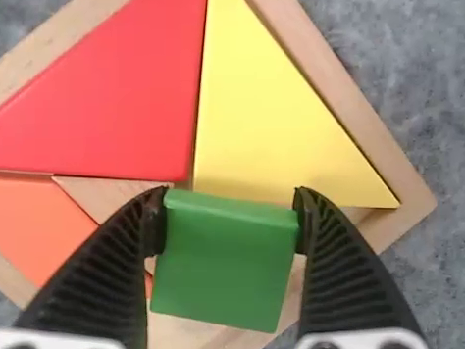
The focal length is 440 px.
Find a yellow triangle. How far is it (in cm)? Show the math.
Location: (258, 121)
Opposite edges: (193, 172), (308, 82)
Size in the image = √((308 − 193)² + (172 − 82)²) = 146 px
Actual size ≈ 4.4 cm
Depth = focal length × actual size ÷ size in the image = 440 × 4.4 ÷ 146 = 13.3 cm
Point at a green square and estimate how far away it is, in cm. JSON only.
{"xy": [220, 263], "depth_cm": 12.0}
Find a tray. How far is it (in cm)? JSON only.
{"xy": [317, 67], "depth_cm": 13.3}
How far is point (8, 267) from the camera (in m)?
0.129
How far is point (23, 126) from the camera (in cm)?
12.1
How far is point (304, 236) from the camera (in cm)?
11.4
